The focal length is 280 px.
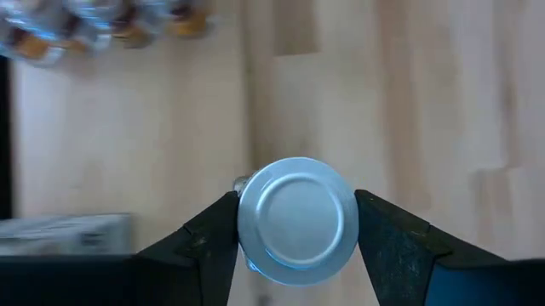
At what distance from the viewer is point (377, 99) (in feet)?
0.858

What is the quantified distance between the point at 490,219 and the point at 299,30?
253mm

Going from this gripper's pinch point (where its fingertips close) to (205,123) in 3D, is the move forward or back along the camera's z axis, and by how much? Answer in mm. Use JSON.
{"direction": "forward", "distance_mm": 115}

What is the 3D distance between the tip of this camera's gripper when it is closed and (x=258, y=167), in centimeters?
15.7

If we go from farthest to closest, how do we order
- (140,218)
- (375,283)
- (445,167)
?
(445,167) → (140,218) → (375,283)

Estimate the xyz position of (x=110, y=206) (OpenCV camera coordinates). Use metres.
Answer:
(-0.135, 0.042, 0.225)

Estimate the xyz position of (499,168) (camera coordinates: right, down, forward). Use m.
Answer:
(0.208, 0.012, 0.253)

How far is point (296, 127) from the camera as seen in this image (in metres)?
0.264

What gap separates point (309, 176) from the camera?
3.72 inches

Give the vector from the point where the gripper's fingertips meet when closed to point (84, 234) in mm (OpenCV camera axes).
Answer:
(-129, 30, 61)

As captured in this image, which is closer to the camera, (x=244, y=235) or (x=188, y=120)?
(x=244, y=235)

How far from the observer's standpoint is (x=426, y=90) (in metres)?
0.259

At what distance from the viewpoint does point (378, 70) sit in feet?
0.861

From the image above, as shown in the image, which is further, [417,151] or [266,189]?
[417,151]

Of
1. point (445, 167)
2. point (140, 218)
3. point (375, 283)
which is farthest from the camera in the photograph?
point (445, 167)

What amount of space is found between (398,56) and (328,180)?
220 millimetres

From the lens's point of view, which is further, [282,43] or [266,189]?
[282,43]

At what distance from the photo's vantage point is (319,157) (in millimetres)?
262

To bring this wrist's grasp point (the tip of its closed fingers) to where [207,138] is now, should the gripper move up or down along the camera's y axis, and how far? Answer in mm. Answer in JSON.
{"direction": "up", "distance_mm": 33}

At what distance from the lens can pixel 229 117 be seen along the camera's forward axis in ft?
0.735

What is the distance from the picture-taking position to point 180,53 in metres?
0.228

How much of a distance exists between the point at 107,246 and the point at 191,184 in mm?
71

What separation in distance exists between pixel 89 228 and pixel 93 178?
0.210ft

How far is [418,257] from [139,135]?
0.729 ft

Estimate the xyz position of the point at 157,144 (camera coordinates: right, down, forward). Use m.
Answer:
(-0.096, -0.009, 0.226)

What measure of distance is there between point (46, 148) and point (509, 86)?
41.8 centimetres

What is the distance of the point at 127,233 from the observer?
214mm
